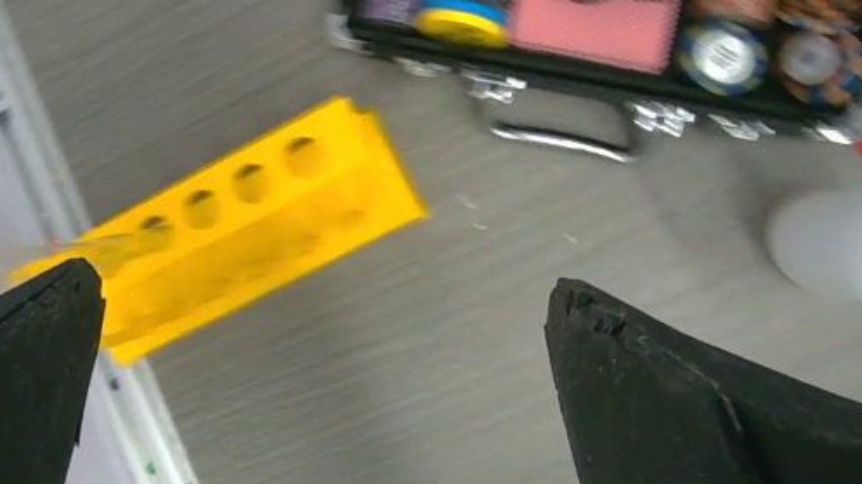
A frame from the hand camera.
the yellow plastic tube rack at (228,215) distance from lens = 41.2 cm.
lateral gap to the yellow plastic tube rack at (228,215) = Left: 5.6 cm.
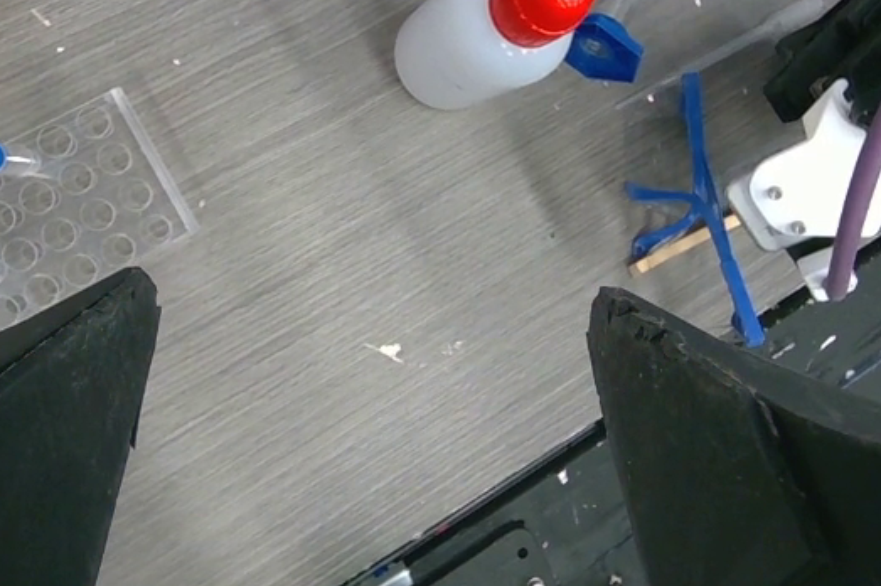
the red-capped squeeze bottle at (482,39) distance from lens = 29.4 cm.
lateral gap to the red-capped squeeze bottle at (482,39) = Right: 4.3 cm.
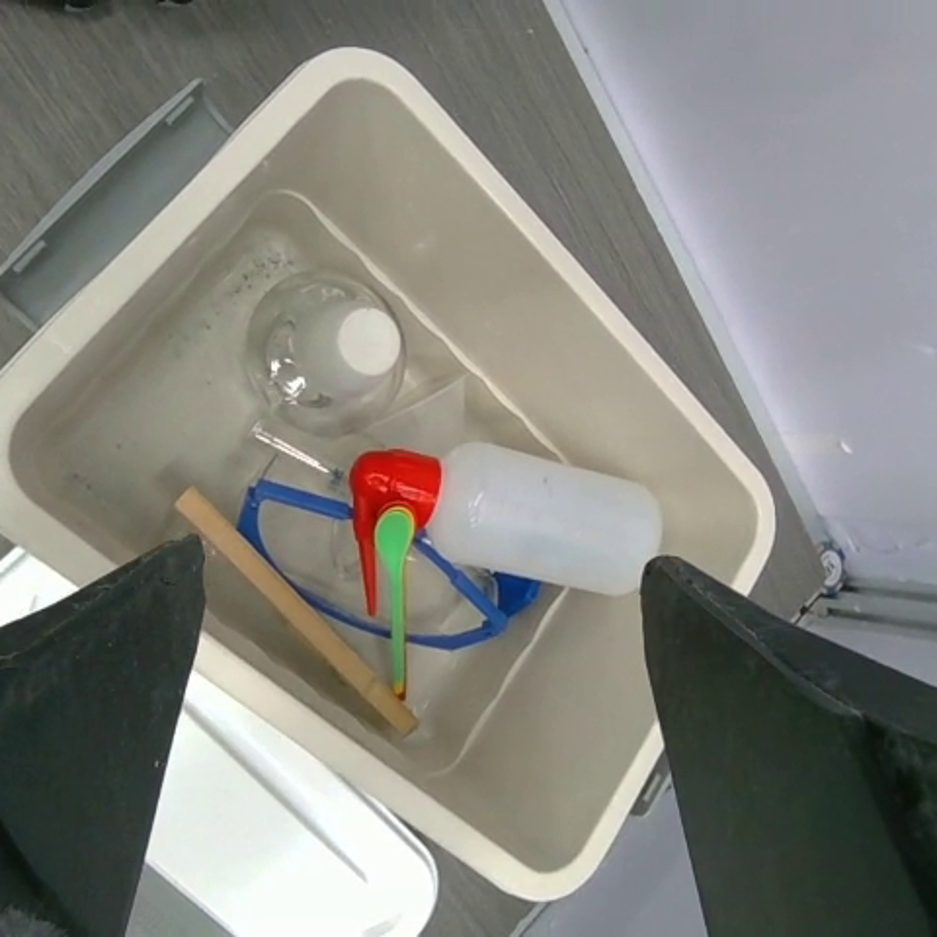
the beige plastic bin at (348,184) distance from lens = 37.3 cm.
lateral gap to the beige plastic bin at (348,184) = Left: 3.7 cm.
